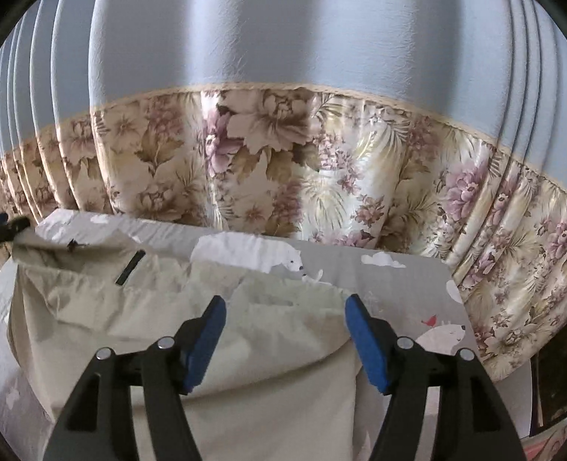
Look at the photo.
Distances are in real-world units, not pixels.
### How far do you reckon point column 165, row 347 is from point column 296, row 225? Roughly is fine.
The straight-line distance between point column 165, row 347 and point column 296, row 225 is 47 centimeters.

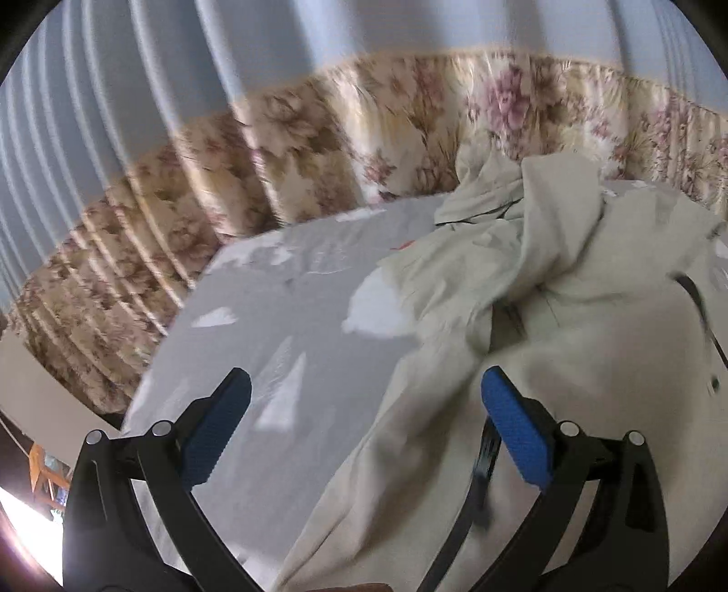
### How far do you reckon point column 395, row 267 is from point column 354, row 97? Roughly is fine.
The straight-line distance between point column 395, row 267 and point column 354, row 97 is 27 centimeters.

